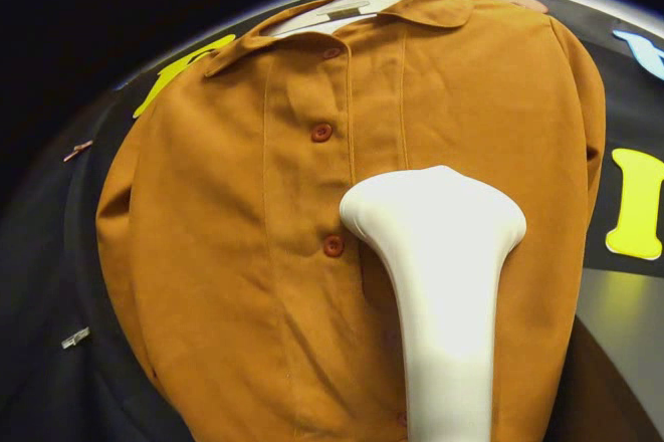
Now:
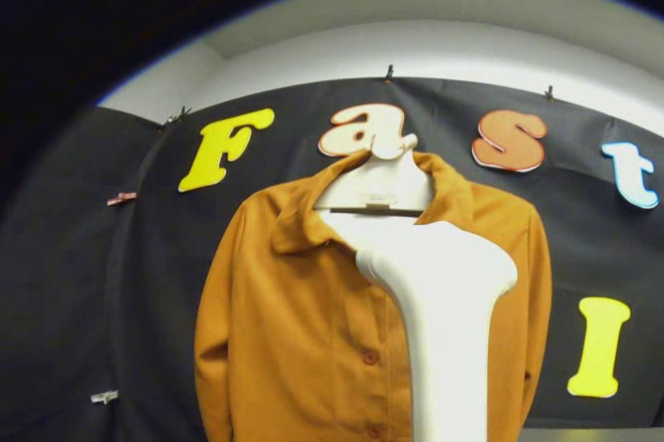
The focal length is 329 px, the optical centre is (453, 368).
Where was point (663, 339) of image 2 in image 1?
out of view
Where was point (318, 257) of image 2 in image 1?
[257, 62]
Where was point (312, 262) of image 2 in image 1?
[249, 70]
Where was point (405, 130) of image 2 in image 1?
out of view
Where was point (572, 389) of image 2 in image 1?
[611, 244]
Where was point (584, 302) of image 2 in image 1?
[617, 153]
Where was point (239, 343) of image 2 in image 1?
[146, 180]
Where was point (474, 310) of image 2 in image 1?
moved
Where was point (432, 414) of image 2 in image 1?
moved
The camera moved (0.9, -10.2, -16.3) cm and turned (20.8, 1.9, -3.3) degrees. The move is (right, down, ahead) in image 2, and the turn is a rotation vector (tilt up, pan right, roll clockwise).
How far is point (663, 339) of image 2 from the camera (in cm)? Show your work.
In image 1: out of view, so can't triangulate
Depth ≈ 89.0 cm
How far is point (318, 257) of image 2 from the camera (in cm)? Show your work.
In image 1: (257, 62)
Lens distortion: too large to triangulate
Depth ≈ 33.1 cm
